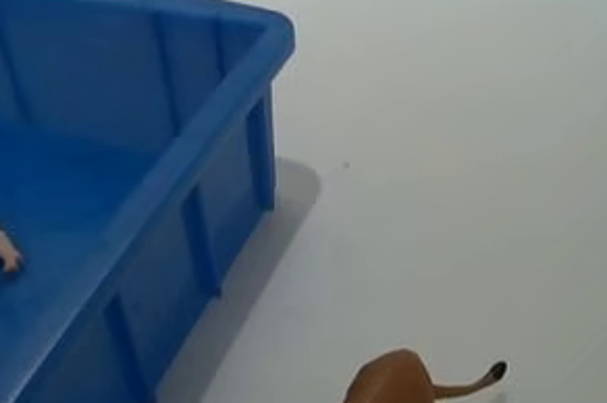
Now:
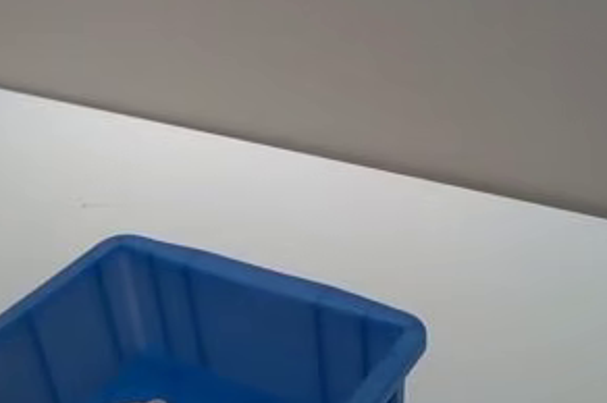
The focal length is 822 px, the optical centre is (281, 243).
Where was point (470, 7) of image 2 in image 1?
out of view
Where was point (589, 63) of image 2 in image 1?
out of view
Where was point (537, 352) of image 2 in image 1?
[421, 75]
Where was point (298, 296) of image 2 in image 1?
[130, 6]
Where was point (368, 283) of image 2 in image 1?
hidden
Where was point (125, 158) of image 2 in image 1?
out of view
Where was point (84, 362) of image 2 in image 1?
out of view
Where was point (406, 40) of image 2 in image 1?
out of view
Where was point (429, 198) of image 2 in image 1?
out of view
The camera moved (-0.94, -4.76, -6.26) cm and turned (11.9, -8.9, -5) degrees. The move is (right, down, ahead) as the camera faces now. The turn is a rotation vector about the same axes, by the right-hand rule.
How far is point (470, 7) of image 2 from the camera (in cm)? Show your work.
In image 1: out of view, so can't triangulate
Depth ~ 51.1 cm
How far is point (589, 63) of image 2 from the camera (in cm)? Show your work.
In image 1: out of view, so can't triangulate
Depth ~ 48.6 cm
